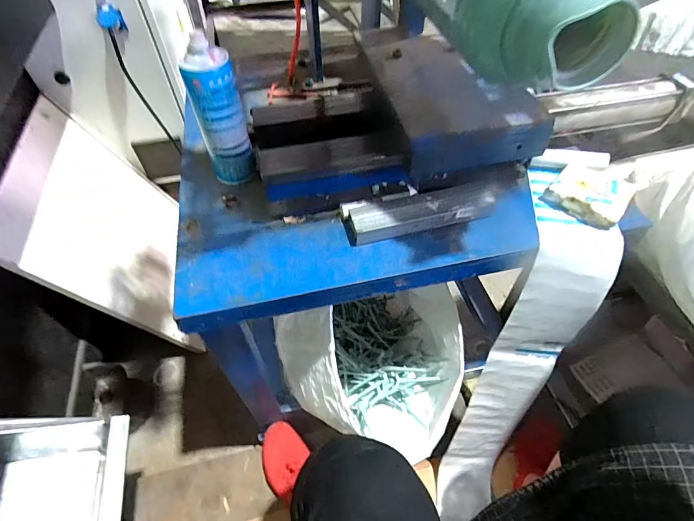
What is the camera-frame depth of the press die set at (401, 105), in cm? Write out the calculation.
Opposite edges: (256, 154), (553, 120)
Actual span parallel to the image plane ≈ 46.6 cm
Span in the image = sqrt((553 - 256)^2 + (154 - 120)^2) = 299 px
Focal length ≈ 390 px
Depth = focal length * actual span / span in the image = 390 * 46.6 / 299 = 60.8 cm
